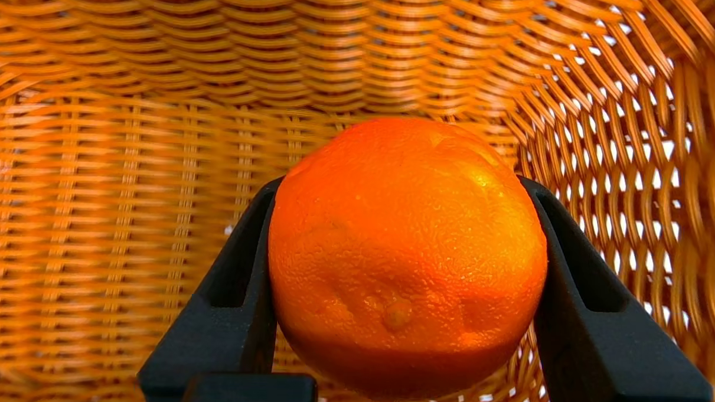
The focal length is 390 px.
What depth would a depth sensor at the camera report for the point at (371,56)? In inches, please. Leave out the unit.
5.4

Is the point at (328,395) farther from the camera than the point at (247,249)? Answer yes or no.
Yes

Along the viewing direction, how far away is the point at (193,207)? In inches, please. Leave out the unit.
6.4

